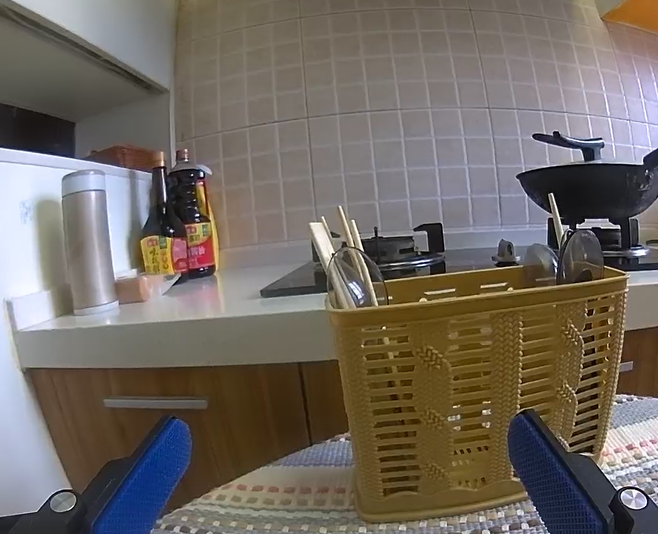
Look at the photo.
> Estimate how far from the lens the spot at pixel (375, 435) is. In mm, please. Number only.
211
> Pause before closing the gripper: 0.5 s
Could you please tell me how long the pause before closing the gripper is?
0.5 s
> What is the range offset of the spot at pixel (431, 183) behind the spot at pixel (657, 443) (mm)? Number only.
708
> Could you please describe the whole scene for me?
This is a kitchen with a pale counter, wooden cabinets and a gas stove that has a dark pan on it. In the foreground, a yellowish-brown plastic basket holding chopsticks and other items stands on a woven, multicolored cloth. Two dark-capped bottles and a tall metallic flask stand on the left of the counter, and two blue gripper pads show at the bottom of the view.
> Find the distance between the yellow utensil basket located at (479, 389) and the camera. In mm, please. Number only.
200
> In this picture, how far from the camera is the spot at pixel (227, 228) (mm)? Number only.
975
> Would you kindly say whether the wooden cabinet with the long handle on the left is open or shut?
It is shut.
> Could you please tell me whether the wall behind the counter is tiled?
Yes, it is tiled.
